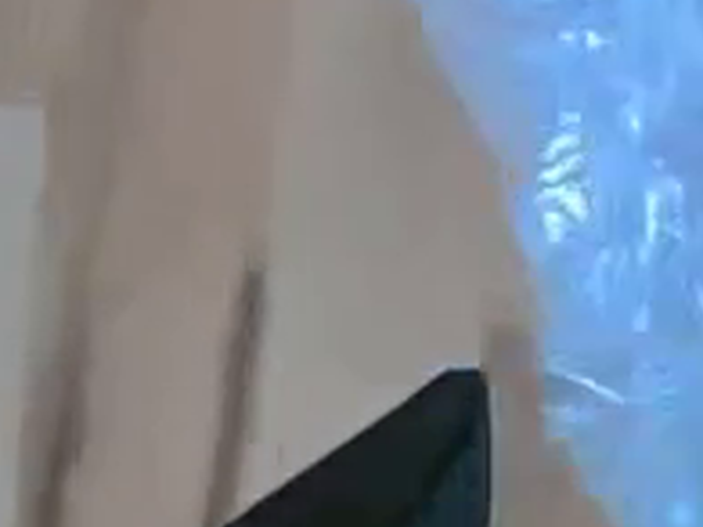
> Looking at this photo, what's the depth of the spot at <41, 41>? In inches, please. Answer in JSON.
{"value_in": 9.0}
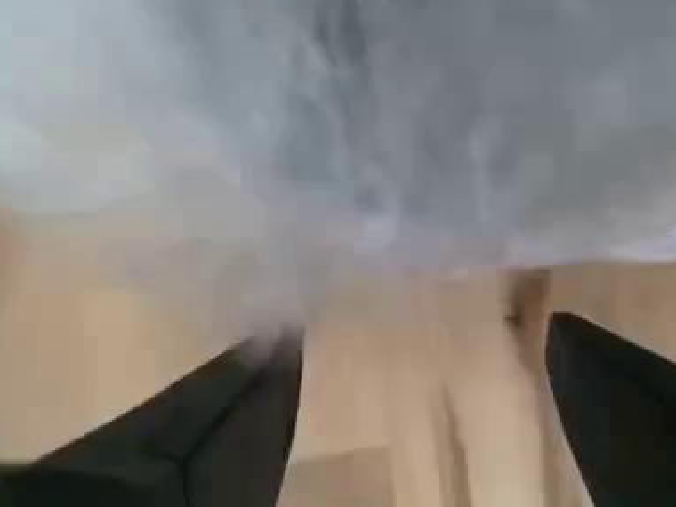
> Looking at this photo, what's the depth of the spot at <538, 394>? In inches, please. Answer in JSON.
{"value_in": 7.8}
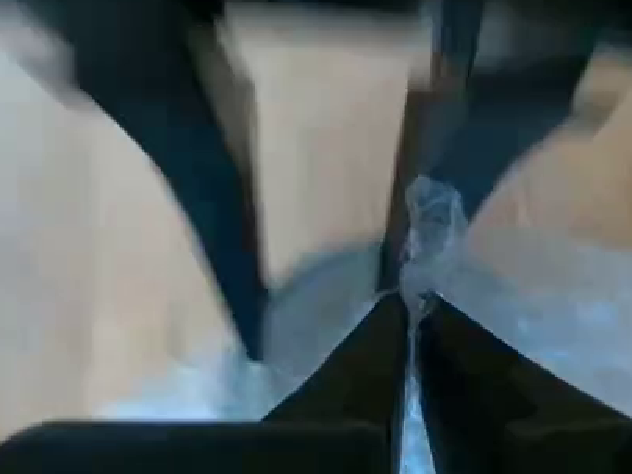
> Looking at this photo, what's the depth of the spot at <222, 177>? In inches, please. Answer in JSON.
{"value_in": 4.0}
